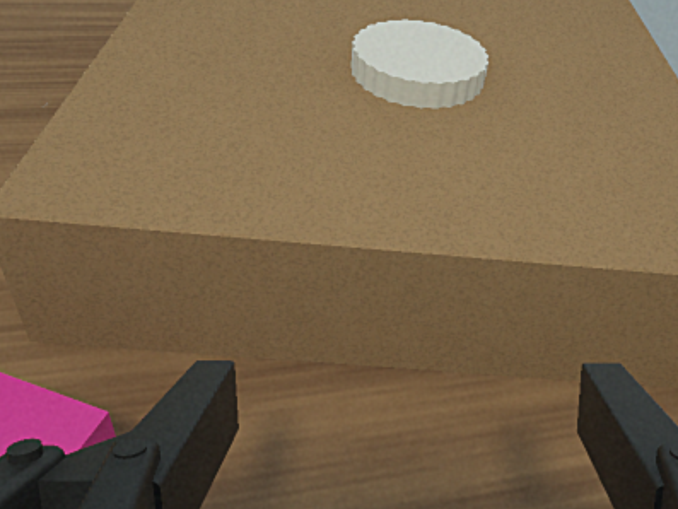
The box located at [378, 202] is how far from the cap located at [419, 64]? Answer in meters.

0.081 meters

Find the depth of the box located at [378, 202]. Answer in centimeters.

22.5 centimeters

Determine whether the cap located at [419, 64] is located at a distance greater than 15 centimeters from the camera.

yes

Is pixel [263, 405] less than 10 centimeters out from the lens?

no

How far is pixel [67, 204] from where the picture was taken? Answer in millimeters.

216 millimeters

